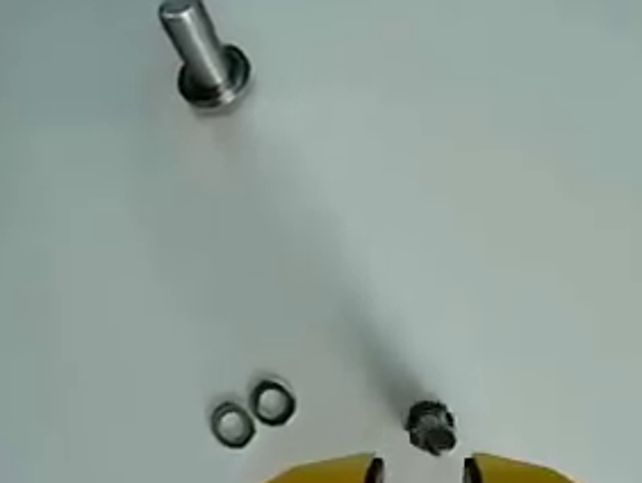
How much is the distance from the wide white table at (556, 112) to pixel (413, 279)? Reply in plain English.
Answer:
Around 4.4 inches, point to point.
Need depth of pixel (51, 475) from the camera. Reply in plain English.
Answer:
I'd say 7.9 inches.
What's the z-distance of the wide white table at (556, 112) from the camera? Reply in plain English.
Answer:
It's 8.4 inches away.
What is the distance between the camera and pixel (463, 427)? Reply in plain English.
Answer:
I'd estimate 7.1 inches.
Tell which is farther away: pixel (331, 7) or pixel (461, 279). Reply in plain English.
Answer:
I think pixel (331, 7).
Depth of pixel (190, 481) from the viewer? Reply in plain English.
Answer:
7.5 inches or so.
